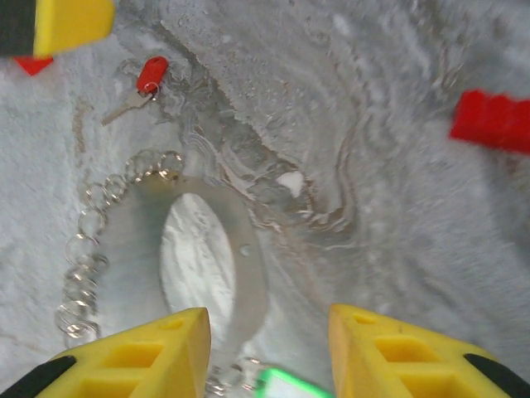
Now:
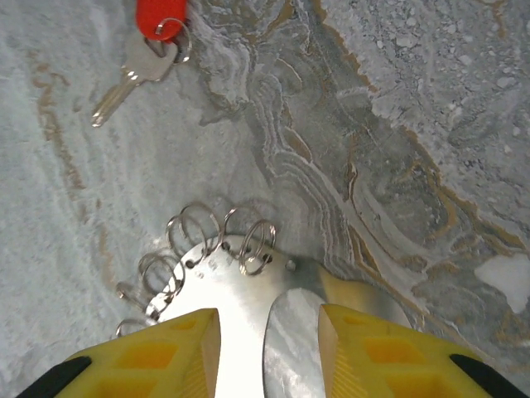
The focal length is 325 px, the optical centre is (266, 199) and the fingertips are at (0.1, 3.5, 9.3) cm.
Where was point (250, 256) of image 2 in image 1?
[166, 177]
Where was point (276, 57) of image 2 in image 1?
[196, 99]
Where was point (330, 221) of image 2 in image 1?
[209, 161]
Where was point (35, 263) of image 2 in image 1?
[39, 191]
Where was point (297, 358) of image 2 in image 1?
[182, 230]
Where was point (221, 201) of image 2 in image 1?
[157, 154]
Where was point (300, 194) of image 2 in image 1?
[197, 150]
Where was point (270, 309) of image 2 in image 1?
[171, 204]
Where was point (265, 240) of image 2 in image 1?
[176, 170]
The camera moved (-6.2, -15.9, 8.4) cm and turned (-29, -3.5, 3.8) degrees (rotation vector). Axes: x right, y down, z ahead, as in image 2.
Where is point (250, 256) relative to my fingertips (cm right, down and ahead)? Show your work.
Match in image 1: (166, 177)
Lens distortion: small
Without the rotation = (166, 177) rotated by (29, 3.5, -3.8) degrees = (164, -1)
Parallax in y = -1 − 256 = -257 px
Pixels from centre = -1 − 199 = -200 px
Depth = (focal length × move down − pixels from centre × move ahead) ÷ parallax = (325 × (-15.9) − (-200) × 8.4) ÷ (-257) = (-5167.5 − (-1680)) ÷ (-257) = -3487.5 ÷ (-257) = 13.6 cm
Right of the camera = (x − centre x) × depth ÷ focal length = (250 − 266) × 13.6 ÷ 325 = -0.7 cm
Down from the camera = (y − centre y) × depth ÷ focal length = (256 − 199) × 13.6 ÷ 325 = 2.4 cm
Offset = (right, down, depth) − fingertips = (-0.7, 2.4, 13.6) − (0.1, 3.5, 9.3) = (-0.8, -1.1, 4.3) cm
If I closed now, would that point be between the fingertips? no
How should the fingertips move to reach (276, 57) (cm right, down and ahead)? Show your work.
Match in image 1: (196, 99)
Lens distortion: small
Without the rotation = (196, 99) rotated by (29, 3.5, -3.8) degrees = (180, -128)
Parallax in y = -128 − 57 = -185 px
Pixels from centre = -128 − 199 = -327 px
Depth = (focal length × move down − pixels from centre × move ahead) ÷ parallax = (325 × (-15.9) − (-327) × 8.4) ÷ (-185) = (-5167.5 − (-2746.8)) ÷ (-185) = -2420.7 ÷ (-185) = 13.1 cm
Right of the camera = (x − centre x) × depth ÷ focal length = (276 − 266) × 13.1 ÷ 325 = 0.4 cm
Down from the camera = (y − centre y) × depth ÷ focal length = (57 − 199) × 13.1 ÷ 325 = -5.7 cm
Offset = (right, down, depth) − fingertips = (0.4, -5.7, 13.1) − (0.1, 3.5, 9.3) = (0.3, -9.2, 3.8) cm
If I closed now, would that point be between the fingertips? no
